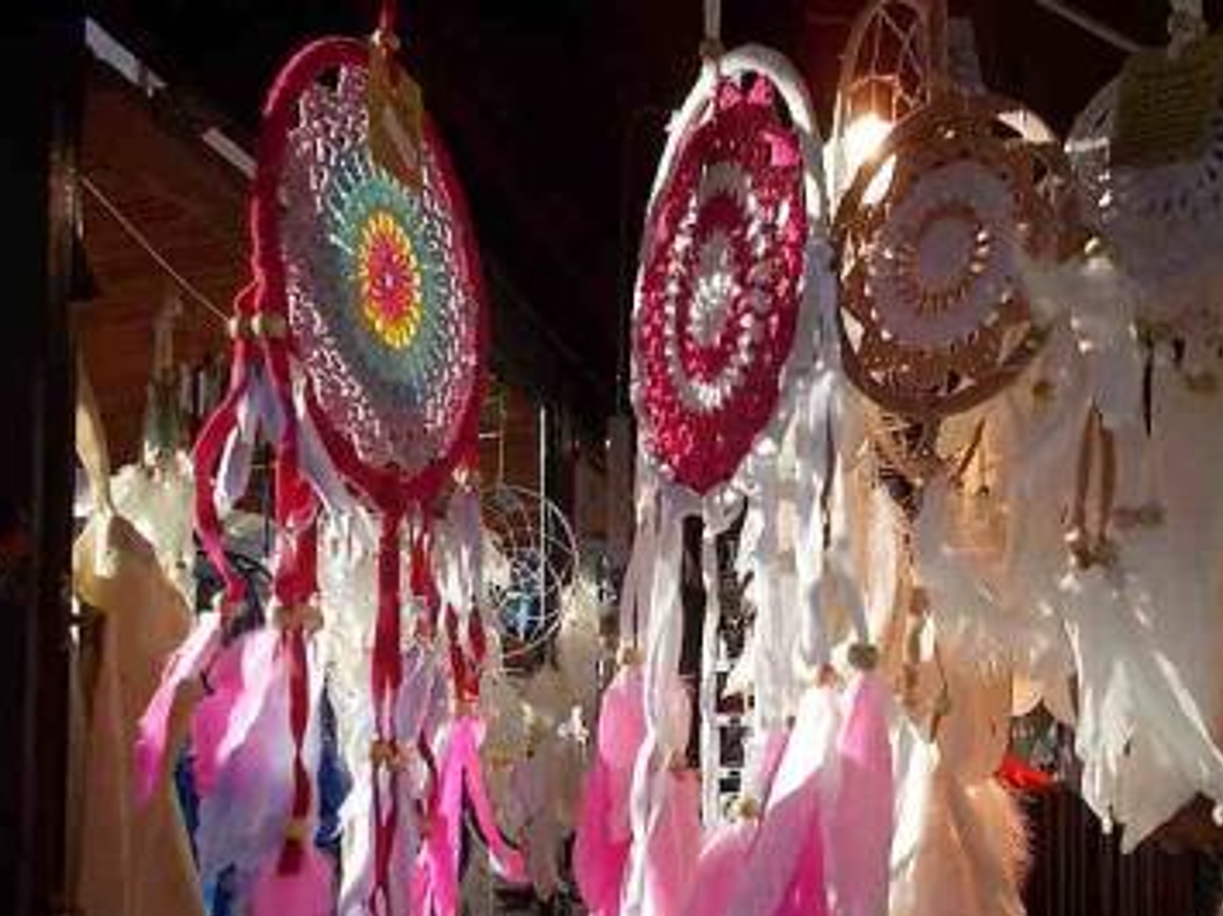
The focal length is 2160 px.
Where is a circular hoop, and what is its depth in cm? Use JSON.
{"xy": [370, 280], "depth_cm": 93.3}
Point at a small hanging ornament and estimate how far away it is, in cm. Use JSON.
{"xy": [945, 256], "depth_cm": 92.9}
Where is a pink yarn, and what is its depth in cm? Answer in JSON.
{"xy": [756, 284], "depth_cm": 92.6}
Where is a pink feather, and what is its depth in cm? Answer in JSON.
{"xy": [859, 831], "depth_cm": 84.4}
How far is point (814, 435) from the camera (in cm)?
89.4
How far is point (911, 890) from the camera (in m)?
0.983
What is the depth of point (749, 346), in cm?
92.5
